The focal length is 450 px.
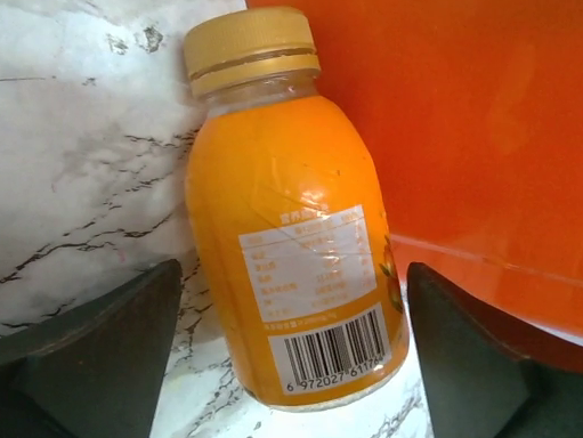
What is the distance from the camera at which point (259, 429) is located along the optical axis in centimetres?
20.9

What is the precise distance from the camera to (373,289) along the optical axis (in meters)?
0.13

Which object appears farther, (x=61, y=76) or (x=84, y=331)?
(x=61, y=76)

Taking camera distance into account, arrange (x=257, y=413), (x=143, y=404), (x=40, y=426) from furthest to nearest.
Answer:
(x=257, y=413) → (x=143, y=404) → (x=40, y=426)

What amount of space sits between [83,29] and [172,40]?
0.03m

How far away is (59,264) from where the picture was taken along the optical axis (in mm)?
125

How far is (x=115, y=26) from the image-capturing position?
0.13m

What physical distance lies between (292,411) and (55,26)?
125 millimetres

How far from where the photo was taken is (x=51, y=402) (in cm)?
7.6

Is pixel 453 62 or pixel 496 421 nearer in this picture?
pixel 496 421

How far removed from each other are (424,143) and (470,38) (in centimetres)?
3.8

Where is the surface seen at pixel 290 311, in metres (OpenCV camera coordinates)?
(0.000, 0.026, 0.125)

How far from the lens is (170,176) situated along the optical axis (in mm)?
149

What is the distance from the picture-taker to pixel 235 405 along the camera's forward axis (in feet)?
0.63

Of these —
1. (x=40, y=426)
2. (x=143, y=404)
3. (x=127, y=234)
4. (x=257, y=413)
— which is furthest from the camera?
(x=257, y=413)

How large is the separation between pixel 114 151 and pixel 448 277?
130mm

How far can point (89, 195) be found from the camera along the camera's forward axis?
12.9 centimetres

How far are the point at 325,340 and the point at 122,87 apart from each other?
94 millimetres

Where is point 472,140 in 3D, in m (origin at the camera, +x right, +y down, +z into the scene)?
(0.058, -0.025, 0.139)

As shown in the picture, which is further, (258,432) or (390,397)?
(390,397)

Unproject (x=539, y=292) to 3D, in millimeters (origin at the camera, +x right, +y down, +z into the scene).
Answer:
(89, 26, 155)

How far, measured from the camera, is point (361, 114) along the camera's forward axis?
16.0 cm

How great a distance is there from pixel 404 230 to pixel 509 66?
0.08 meters
